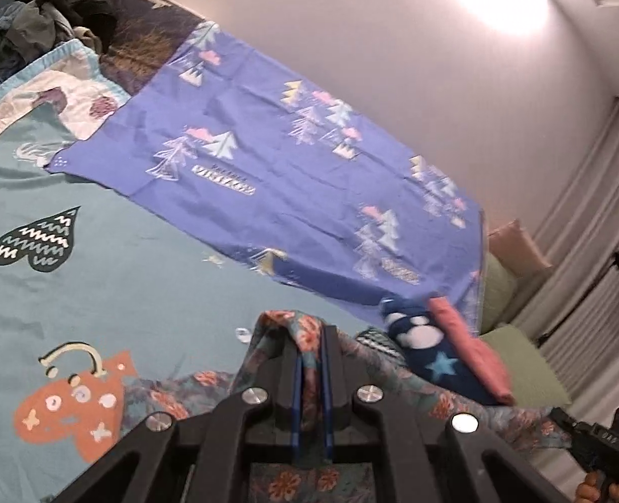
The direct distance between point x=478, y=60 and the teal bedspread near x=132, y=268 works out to 153.4 centimeters.
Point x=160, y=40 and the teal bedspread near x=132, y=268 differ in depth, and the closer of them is the teal bedspread near x=132, y=268.
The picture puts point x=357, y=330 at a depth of 53.5 centimeters.
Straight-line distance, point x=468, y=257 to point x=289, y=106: 94.0 centimeters.
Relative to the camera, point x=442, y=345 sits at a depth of 50.3 centimeters.
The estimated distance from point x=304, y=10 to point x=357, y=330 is 118.4 centimeters.
